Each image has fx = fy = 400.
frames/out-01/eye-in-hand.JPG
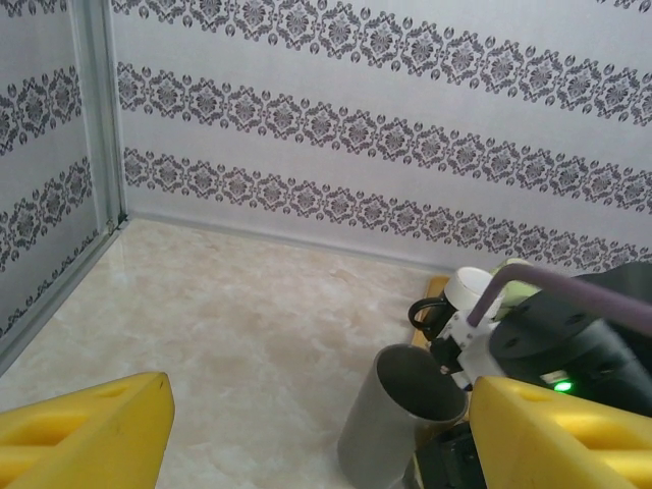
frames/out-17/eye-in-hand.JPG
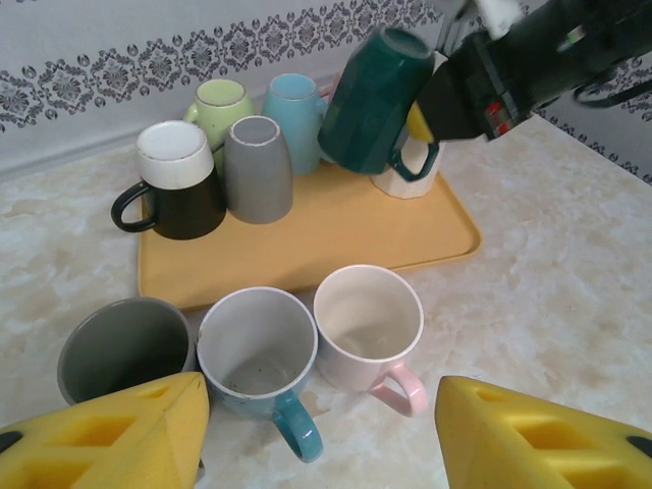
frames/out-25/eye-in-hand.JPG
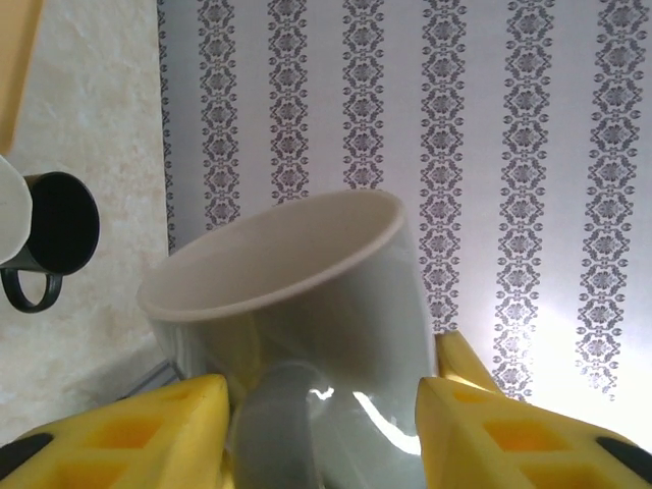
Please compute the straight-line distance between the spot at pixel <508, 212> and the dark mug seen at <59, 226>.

Roughly 0.644 metres

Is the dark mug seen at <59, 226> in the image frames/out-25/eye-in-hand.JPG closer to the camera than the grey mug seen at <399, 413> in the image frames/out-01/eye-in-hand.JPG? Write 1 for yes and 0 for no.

0

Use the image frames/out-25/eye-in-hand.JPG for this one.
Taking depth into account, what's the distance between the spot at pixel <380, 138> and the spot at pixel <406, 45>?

Roughly 0.159 metres

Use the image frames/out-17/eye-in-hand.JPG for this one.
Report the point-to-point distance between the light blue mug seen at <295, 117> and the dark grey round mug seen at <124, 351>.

Roughly 0.305 metres

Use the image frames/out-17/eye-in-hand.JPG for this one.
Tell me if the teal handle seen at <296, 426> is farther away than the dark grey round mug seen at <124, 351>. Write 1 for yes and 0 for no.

0

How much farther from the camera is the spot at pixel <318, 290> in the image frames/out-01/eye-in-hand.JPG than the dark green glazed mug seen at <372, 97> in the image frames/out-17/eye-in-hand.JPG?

0.287 metres

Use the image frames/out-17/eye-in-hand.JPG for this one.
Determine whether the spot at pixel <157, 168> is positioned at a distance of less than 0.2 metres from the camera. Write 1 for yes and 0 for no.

0

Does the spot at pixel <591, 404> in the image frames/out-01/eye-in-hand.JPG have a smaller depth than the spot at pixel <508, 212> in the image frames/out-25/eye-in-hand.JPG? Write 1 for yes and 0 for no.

1

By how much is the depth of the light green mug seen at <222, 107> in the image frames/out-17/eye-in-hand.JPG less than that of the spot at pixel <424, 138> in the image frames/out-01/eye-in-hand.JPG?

0.200 metres

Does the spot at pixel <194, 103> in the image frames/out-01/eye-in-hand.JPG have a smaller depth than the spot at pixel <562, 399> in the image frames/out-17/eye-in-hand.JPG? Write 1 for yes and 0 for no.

0

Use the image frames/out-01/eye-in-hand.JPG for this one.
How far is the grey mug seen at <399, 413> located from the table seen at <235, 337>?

Roughly 0.273 metres

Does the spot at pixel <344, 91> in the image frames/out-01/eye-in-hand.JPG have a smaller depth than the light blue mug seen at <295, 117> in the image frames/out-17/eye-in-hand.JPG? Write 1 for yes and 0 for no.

0

